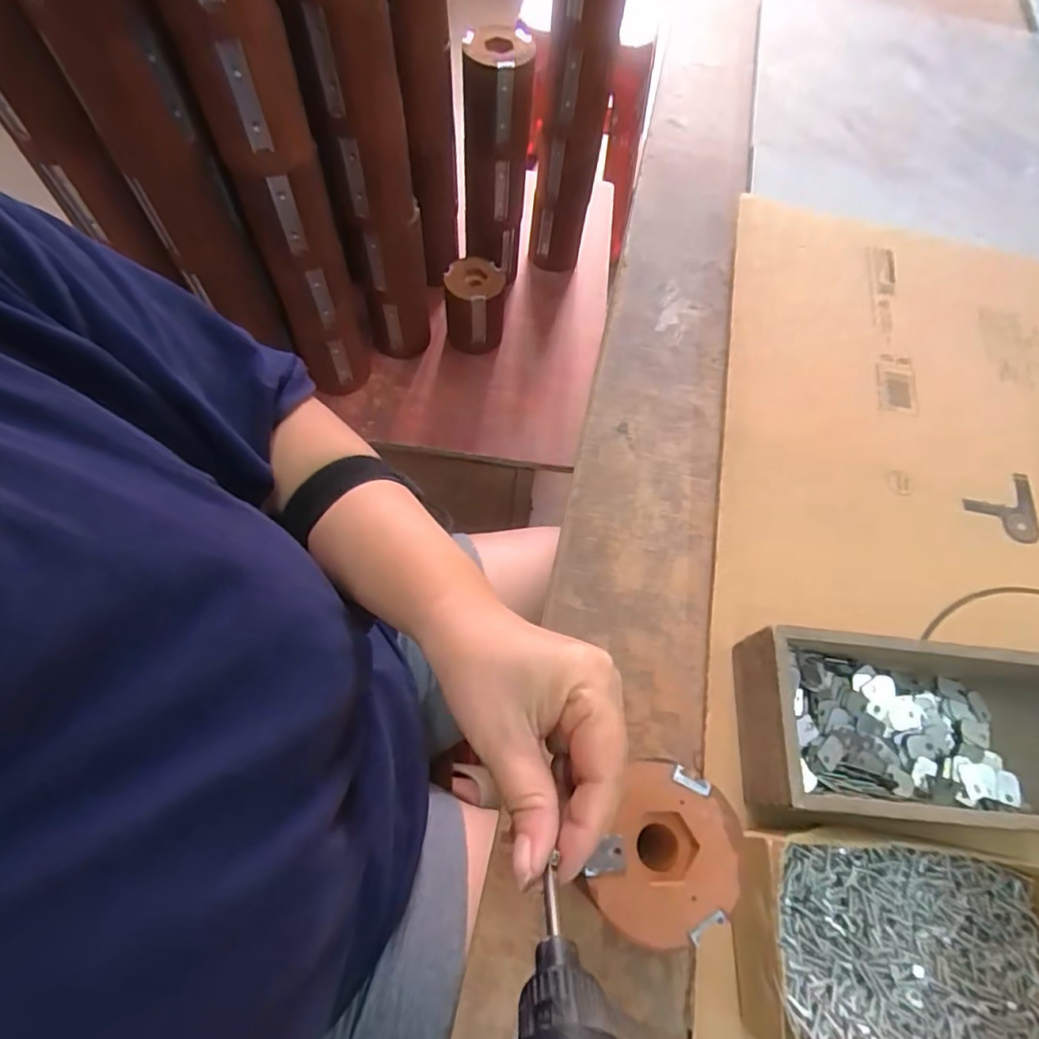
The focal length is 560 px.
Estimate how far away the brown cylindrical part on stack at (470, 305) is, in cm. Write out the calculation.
Edge pixels: (474, 256), (474, 355)
True span ≈ 13.4 cm
Span in pixels = 355 - 256 = 99 px
Distance = focal length · true span / span in pixels = 560 · 13.4 / 99 = 75.8 cm
